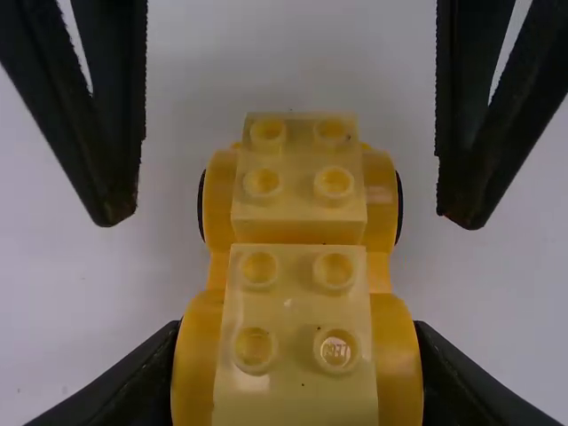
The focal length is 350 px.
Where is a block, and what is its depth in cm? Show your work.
Position in the image: (296, 366)
Endpoints: (220, 334), (371, 334)
Apparent size = 371 - 220 = 151 px
Physical size ~ 3.0 cm
Depth = focal length * physical size / apparent size = 350 * 3.0 / 151 = 7.0 cm
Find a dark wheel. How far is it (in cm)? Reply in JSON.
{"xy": [200, 195], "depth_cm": 10.0}
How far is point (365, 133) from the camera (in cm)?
14.6
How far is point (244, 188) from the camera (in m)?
0.08
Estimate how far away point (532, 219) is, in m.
0.12
